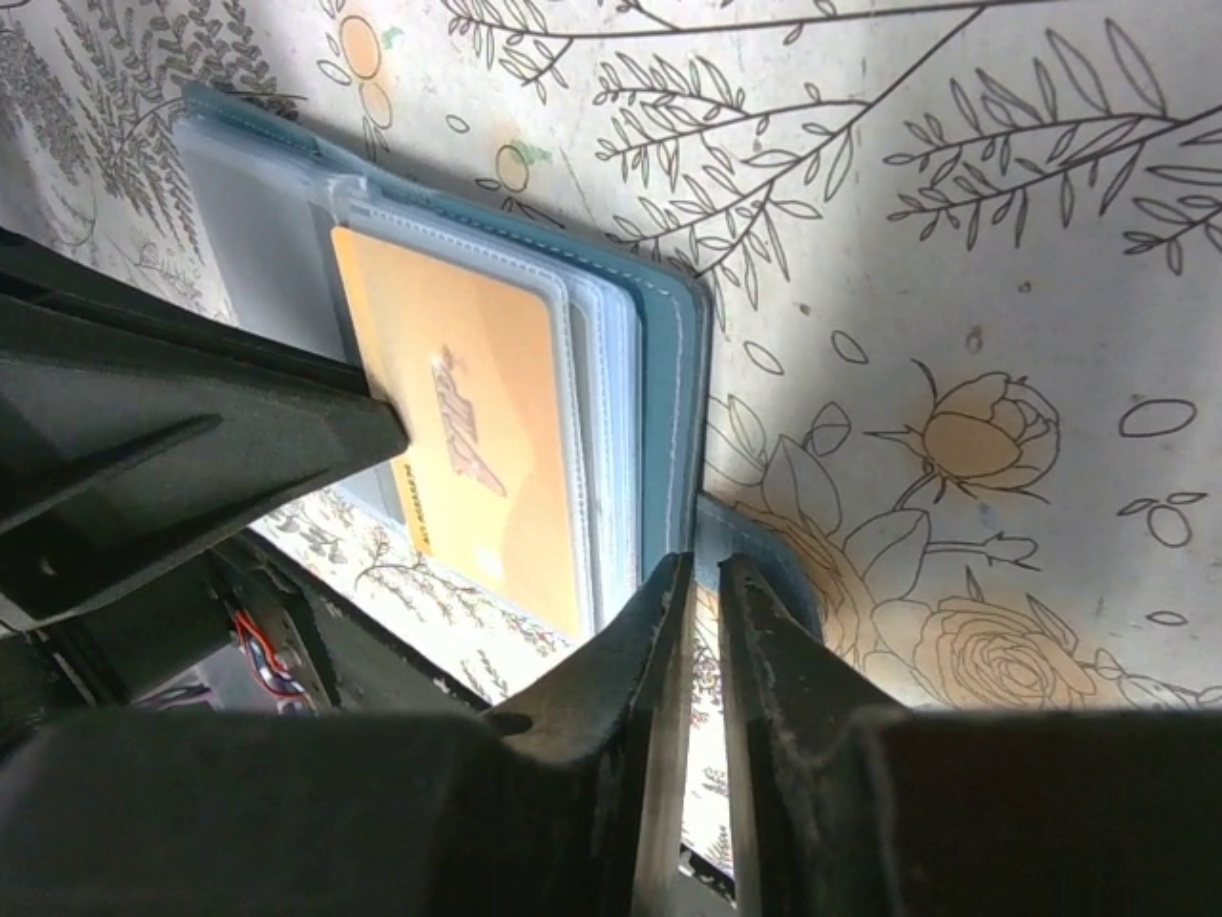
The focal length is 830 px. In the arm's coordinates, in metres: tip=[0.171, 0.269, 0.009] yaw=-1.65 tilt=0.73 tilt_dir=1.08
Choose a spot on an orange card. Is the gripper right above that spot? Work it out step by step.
Orange card: pixel (451, 329)
Spot straight below the gripper: (718, 559)
Gap right in the image ~ -0.056 m
Gap up in the image ~ 0.034 m
Image right, in the arm's axes = (cos(yaw), sin(yaw)) = (cos(-1.65), sin(-1.65)) = (-0.079, -0.997)
Image up, in the arm's axes = (-sin(yaw), cos(yaw)) = (0.997, -0.079)
Move = gap right * image right + gap up * image up = -0.056 * (-0.079, -0.997) + 0.034 * (0.997, -0.079) = (0.038, 0.053) m
Target = tip + move = (0.171, 0.269) + (0.038, 0.053) = (0.209, 0.322) m
Distance to move = sqrt(0.038**2 + 0.053**2) = 0.065 m
Lined up (within 0.02 m)? 0.065 >= 0.02, so no
